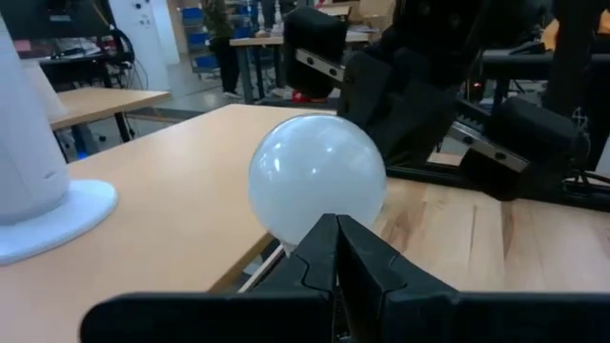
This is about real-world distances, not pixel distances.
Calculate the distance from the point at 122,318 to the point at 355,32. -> 243.5 cm
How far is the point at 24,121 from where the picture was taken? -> 52.6 cm
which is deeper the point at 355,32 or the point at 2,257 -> the point at 355,32
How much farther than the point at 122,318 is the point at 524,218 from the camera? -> 49.4 cm
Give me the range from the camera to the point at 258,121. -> 112.4 cm
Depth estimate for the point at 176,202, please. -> 63.9 cm
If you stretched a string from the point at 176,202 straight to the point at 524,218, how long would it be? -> 65.7 cm
